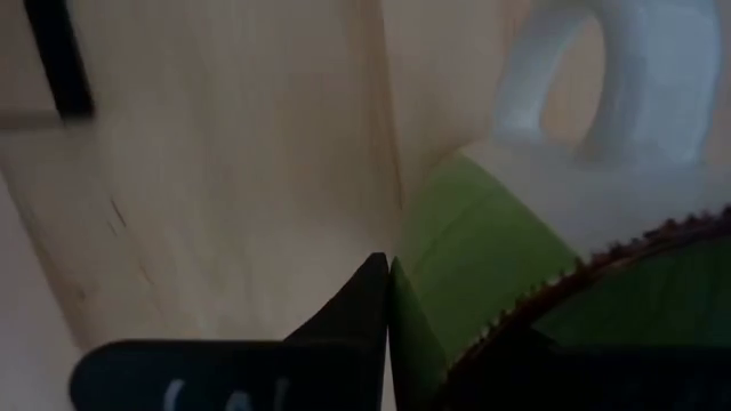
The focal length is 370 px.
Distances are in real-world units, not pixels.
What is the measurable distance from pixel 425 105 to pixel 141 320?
140 mm

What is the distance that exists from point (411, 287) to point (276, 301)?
86 millimetres

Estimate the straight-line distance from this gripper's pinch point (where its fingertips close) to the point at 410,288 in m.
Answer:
0.024

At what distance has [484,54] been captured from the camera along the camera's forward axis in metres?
0.144

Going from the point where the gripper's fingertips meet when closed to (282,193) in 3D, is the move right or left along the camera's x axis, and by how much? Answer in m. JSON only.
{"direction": "left", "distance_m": 0.043}

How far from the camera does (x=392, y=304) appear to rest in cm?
9.0

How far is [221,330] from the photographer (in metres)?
0.151

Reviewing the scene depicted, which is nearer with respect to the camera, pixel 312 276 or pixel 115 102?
pixel 115 102

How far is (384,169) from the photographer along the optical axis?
0.485 ft

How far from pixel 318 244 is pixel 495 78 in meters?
0.098

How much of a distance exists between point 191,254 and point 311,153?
0.197 ft

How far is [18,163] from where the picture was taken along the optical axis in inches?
4.82

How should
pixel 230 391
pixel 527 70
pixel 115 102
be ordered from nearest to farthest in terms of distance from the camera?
pixel 230 391 < pixel 115 102 < pixel 527 70

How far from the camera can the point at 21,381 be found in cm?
14.1

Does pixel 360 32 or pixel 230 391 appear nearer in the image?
pixel 230 391

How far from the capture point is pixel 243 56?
12.8cm

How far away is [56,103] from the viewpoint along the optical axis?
120 mm

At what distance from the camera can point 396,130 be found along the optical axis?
145 millimetres

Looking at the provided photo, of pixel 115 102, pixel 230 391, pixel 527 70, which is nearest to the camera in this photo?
pixel 230 391

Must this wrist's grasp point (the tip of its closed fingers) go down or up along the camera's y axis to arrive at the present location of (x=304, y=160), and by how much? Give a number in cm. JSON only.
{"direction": "up", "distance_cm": 3.8}

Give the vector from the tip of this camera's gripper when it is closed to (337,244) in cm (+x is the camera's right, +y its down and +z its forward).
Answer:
(-2.3, -0.4, 4.2)

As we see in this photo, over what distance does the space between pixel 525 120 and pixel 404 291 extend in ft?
0.318

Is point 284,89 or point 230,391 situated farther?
point 284,89

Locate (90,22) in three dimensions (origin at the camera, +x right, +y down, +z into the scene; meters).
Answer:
(-0.088, -0.059, 0.116)

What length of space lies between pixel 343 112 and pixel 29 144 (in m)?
0.106

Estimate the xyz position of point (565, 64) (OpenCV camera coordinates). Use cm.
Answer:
(7.9, -5.7, 14.6)

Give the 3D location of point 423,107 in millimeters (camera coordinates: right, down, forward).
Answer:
(22, -40, 145)
